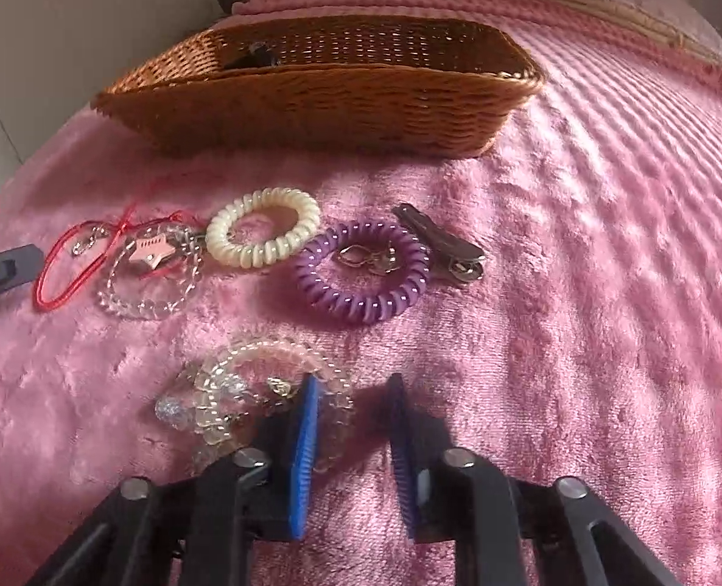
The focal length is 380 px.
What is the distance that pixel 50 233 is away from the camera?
191 mm

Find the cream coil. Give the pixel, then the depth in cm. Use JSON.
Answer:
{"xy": [262, 228], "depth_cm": 17.7}

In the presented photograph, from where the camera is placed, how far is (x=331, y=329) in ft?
0.46

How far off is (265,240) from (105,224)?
4.45 inches

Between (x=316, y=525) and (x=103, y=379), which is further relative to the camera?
(x=103, y=379)

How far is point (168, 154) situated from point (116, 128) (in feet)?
0.43

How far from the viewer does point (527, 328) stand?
13.6 centimetres

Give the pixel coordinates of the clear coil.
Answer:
(265,383)

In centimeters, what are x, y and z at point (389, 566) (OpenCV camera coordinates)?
(0.8, 7.8, 8.7)

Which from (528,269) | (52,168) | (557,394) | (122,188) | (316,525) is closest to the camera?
(316,525)

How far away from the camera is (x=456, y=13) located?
0.61 meters

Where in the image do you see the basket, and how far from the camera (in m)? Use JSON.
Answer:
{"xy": [319, 109], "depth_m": 0.182}

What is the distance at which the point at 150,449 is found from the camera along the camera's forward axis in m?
0.11

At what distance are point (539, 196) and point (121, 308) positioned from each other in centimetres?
22.2

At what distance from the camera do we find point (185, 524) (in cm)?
6.4

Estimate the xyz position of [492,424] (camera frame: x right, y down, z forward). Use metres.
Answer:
(0.043, 0.043, 0.113)

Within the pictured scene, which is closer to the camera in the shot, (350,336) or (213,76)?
(350,336)

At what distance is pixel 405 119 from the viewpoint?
18.3 cm

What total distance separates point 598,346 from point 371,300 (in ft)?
0.31

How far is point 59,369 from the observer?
12.8 centimetres
